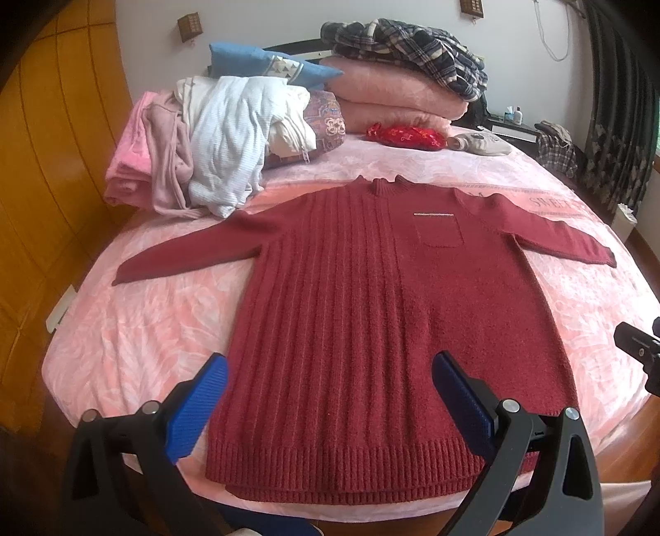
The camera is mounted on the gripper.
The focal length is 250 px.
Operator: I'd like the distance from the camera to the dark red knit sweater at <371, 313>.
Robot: 33.3 cm.
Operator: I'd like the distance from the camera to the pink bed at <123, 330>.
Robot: 36.0 cm.
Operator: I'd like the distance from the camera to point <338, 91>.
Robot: 82.3 cm.
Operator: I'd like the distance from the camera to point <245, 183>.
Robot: 55.9 cm.
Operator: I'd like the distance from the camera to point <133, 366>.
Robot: 30.6 cm.
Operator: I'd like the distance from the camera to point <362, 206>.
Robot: 51.0 cm.
